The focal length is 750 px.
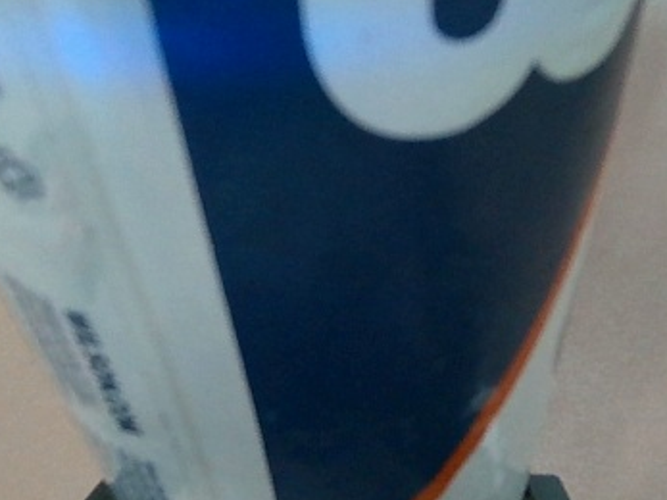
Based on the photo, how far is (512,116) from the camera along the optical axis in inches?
2.25

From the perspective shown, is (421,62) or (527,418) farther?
(527,418)

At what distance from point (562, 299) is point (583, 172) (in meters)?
0.021

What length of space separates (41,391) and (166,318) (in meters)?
0.189

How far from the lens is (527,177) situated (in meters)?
0.063

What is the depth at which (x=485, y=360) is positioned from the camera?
7.8 centimetres

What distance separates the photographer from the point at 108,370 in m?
0.072

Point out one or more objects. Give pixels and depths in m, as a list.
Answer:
- can [341,260]: 0.061 m

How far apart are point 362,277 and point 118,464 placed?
1.81 inches

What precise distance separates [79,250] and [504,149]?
0.035 meters

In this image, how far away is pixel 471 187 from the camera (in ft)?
0.198

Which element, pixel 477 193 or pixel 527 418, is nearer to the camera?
pixel 477 193

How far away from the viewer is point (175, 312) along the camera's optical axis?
0.209 ft

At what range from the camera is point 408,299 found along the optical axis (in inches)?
2.62

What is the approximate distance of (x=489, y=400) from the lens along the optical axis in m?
0.085

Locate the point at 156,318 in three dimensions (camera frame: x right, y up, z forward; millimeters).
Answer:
(-15, -6, 65)

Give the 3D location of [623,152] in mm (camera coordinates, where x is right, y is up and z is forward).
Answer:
(119, 40, 296)
